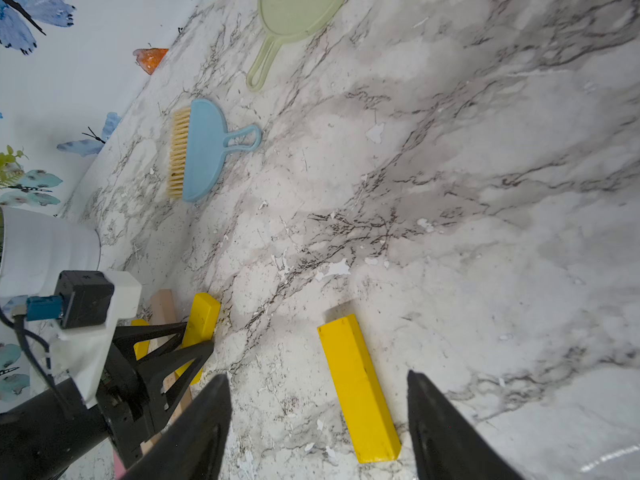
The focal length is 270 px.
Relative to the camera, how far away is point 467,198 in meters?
0.184

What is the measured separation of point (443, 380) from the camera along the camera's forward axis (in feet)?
0.601

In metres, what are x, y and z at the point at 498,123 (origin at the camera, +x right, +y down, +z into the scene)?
(0.116, -0.071, 0.179)

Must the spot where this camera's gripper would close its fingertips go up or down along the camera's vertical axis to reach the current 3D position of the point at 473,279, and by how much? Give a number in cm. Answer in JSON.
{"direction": "up", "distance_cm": 2.6}

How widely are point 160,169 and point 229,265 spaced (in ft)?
0.655

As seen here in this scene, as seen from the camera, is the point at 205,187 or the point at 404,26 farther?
the point at 205,187

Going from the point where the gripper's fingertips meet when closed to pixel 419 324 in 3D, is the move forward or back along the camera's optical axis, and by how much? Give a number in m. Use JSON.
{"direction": "forward", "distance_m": 0.098}

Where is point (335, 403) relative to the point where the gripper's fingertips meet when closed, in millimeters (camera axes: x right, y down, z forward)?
(15, 73, 124)

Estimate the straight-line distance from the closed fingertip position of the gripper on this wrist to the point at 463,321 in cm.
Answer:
12.8

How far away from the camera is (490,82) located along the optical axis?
182 mm

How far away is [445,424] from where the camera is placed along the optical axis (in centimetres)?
7.2

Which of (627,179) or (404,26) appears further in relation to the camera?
(404,26)

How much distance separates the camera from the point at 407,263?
200 mm

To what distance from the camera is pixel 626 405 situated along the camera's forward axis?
0.466 ft

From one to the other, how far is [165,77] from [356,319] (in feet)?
1.398

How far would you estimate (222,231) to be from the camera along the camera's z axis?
0.303 meters

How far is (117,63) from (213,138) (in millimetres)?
268

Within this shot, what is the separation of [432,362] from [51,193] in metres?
0.798

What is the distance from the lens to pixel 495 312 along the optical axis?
0.172m

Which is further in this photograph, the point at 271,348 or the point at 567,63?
the point at 271,348

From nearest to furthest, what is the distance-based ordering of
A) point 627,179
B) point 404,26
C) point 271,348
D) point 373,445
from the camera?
point 627,179, point 373,445, point 404,26, point 271,348

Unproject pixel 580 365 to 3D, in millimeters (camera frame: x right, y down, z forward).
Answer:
(141, 64, 151)

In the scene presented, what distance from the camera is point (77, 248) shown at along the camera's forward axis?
42.1 centimetres

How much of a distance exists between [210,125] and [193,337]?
22.8 cm

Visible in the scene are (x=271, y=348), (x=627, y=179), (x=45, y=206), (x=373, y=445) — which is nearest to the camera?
(x=627, y=179)

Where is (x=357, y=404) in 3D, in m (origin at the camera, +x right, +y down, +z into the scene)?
(0.026, 0.111, 0.196)

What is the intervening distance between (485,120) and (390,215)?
84 millimetres
